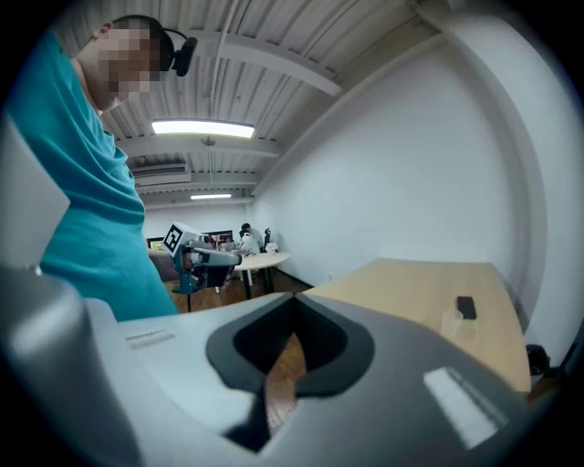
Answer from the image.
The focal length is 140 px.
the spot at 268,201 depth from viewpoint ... 11.7 ft
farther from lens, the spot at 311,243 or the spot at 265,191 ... The spot at 265,191
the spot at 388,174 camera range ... 3.3 ft
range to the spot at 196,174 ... 10.4 ft
